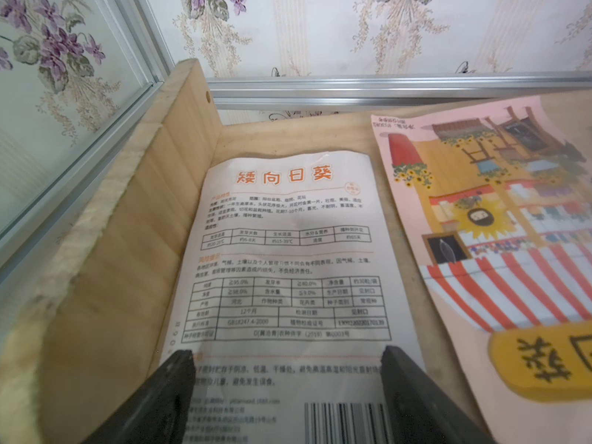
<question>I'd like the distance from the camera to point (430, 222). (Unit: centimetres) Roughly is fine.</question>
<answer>13</answer>
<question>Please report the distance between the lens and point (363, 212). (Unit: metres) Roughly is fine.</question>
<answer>0.14</answer>
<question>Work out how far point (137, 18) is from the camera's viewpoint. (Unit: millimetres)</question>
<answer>295</answer>
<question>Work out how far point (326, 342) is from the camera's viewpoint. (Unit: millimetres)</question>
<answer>101</answer>
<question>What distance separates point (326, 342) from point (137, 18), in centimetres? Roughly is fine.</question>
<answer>40</answer>
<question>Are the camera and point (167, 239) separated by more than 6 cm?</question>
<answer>yes</answer>
